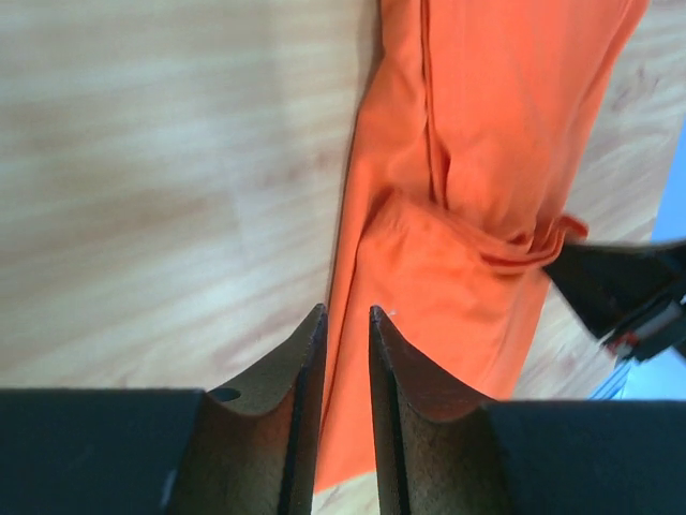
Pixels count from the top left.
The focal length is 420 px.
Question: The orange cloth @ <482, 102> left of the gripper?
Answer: no

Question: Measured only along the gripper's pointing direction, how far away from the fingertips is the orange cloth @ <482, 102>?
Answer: 129 mm

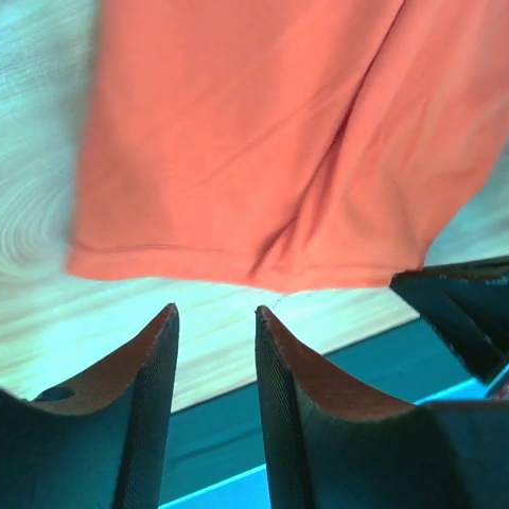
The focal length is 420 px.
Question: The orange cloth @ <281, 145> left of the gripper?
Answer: no

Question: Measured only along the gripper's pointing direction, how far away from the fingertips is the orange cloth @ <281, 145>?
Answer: 87 mm

